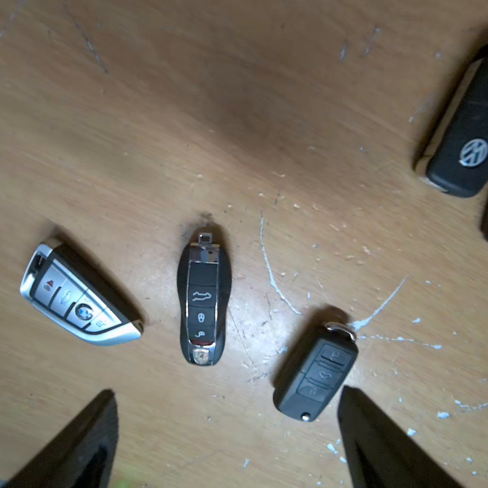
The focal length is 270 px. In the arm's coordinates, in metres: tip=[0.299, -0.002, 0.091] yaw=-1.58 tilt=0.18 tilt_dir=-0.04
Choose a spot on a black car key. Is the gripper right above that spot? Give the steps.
Black car key: at (321, 360)
Going straight down, the gripper lands at: (223, 304)
Error right in the image ≈ 0.061 m
Error up in the image ≈ -0.036 m
Image right, in the arm's axes = (cos(yaw), sin(yaw)) = (cos(-1.58), sin(-1.58)) = (-0.009, -1.000)
Image up, in the arm's axes = (-sin(yaw), cos(yaw)) = (1.000, -0.009)
Move = error right × image right + error up × image up = 0.061 × (-0.009, -1.000) + (-0.036) × (1.000, -0.009) = (-0.037, -0.061) m
Goal = tip + move = (0.299, -0.002) + (-0.037, -0.061) = (0.262, -0.063) m
Distance to move = √((-0.037)² + (-0.061)²) = 0.071 m
Lined up (within 0.02 m)? 0.071 ≥ 0.02, so no
